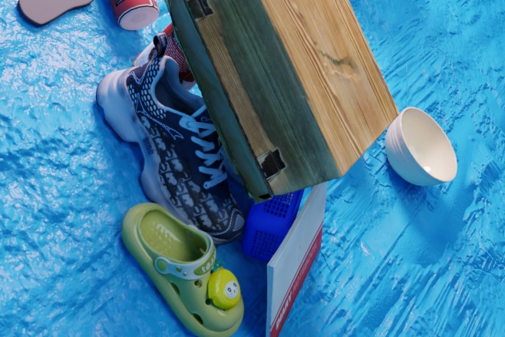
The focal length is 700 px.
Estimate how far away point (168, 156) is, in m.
0.83
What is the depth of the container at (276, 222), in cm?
93.8
